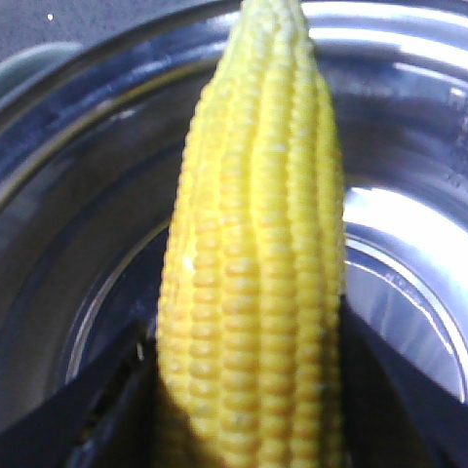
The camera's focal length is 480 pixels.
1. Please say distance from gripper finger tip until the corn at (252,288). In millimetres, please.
~25 mm
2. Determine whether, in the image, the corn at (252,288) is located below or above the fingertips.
above
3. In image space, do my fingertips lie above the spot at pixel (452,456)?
yes
